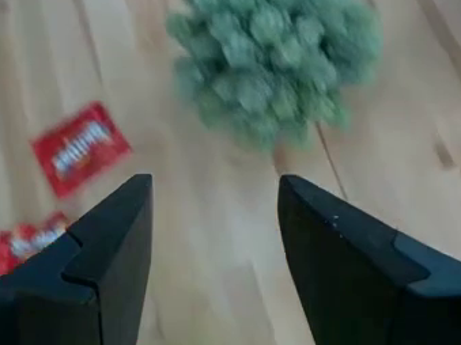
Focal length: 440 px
Input: If I wanted my jaws lined up with the red packet near (80, 148), how far would I slide sideways? Give it in m.
Output: Left: 0.111 m
Input: If we only count the gripper's forward direction, how far is the red packet near (80, 148) from the fingertips? Give it in m.
Output: Roughly 0.291 m
